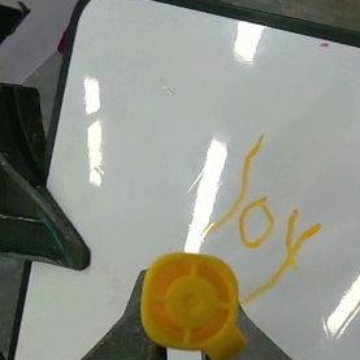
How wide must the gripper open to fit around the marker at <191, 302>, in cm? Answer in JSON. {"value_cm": 1.6}
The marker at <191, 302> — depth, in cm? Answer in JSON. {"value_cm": 8.1}
